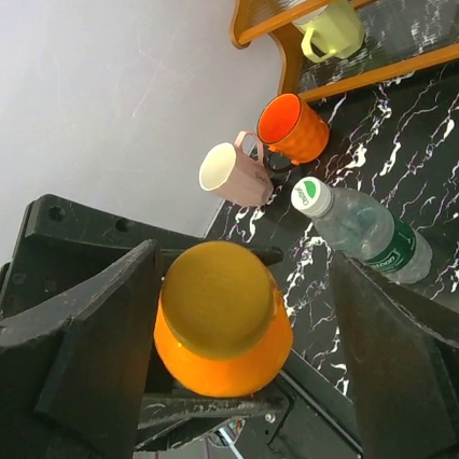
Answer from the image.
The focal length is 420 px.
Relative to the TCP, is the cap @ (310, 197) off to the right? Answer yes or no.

Yes

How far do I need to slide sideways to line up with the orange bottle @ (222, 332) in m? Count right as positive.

-0.006

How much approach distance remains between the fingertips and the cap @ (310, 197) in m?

0.157

